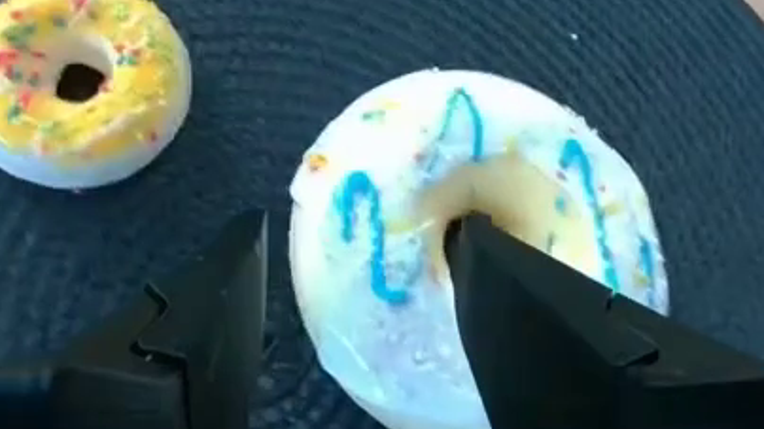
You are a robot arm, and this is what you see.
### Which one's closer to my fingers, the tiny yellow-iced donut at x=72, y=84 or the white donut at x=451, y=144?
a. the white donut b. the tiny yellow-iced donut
a

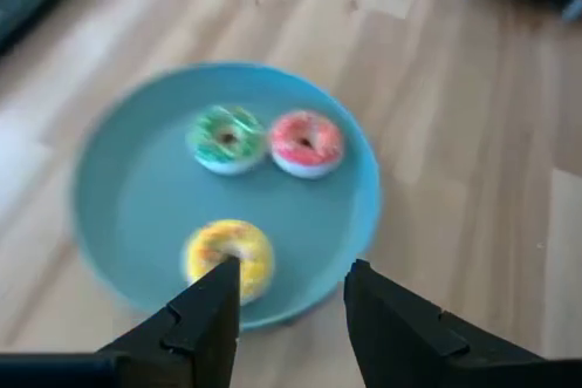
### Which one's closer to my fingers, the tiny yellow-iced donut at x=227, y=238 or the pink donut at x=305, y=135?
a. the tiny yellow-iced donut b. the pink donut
a

